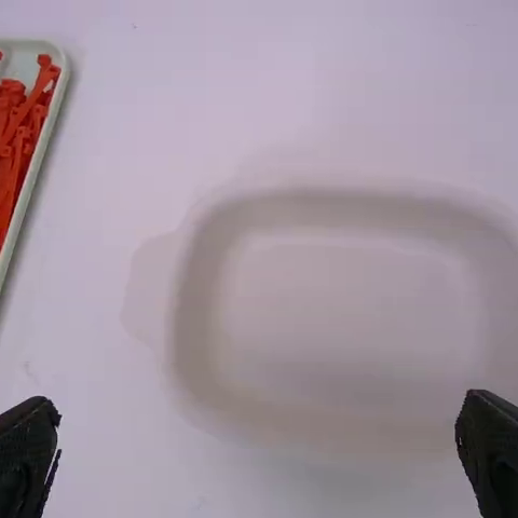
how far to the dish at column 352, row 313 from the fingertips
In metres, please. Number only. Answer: 0.165
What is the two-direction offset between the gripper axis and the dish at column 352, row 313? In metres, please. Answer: right: 0.055; down: 0.063
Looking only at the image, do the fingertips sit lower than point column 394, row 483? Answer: no
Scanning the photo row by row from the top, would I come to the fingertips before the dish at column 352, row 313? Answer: no
